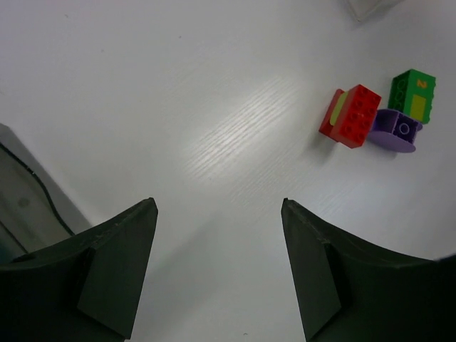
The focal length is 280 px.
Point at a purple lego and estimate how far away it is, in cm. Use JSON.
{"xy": [395, 130], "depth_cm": 33.6}
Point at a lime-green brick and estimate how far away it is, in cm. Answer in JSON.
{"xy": [412, 88], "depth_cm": 34.9}
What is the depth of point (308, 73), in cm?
35.8
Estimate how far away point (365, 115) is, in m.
0.304
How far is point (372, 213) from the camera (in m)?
0.360
